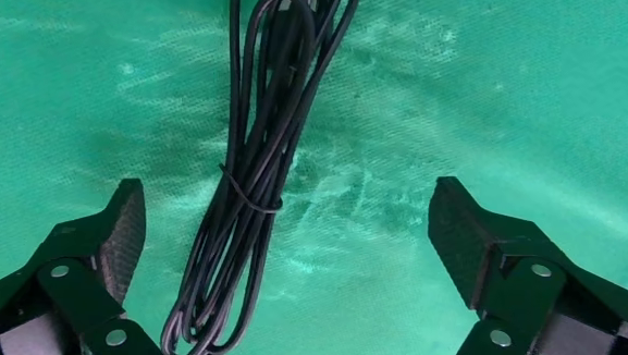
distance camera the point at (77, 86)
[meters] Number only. 0.147
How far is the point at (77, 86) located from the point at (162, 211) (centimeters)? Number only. 5.3
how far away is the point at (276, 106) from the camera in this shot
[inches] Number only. 6.1
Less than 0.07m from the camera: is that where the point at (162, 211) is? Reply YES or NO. NO
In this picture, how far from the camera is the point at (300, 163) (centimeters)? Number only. 17.7
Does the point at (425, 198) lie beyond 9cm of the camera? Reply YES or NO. YES
